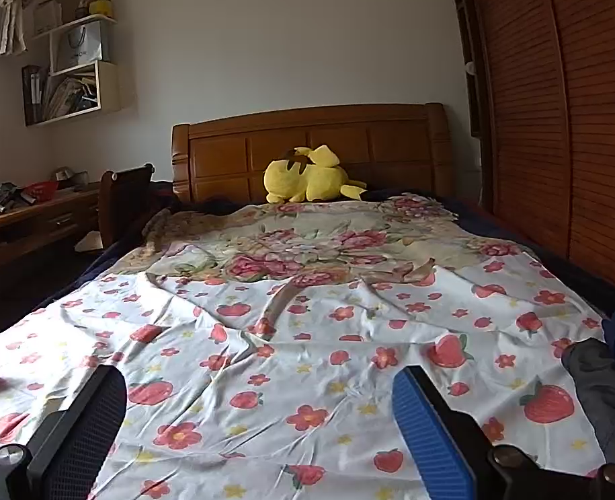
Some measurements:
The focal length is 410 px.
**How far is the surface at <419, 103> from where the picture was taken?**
The z-distance from the camera to the surface at <419, 103> is 2040 mm.

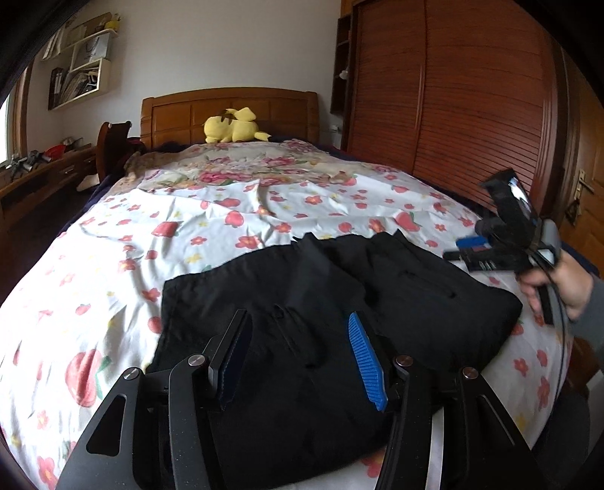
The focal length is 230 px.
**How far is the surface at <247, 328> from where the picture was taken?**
The z-distance from the camera to the surface at <247, 328> is 105 mm.

